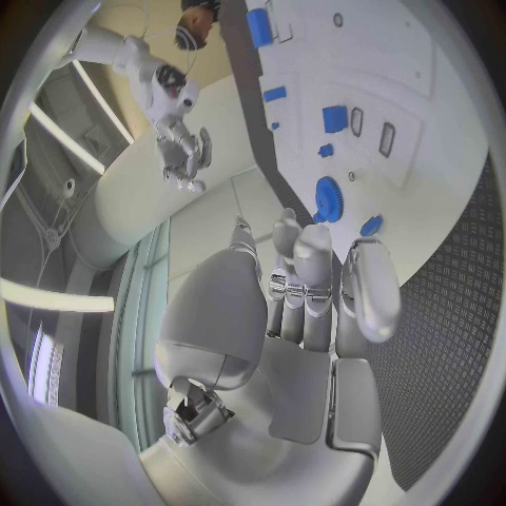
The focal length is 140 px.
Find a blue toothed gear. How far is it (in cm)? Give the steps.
Pixel: (329, 197)
Edges: (328, 176), (328, 220)
Size in the image = 220 - 176 = 44 px
Physical size ≈ 6.0 cm
Distance from the camera = focal length × physical size / size in the image = 140 × 6.0 / 44 = 19.1 cm
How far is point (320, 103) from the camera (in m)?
0.136
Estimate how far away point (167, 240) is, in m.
1.776
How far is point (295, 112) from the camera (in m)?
0.193
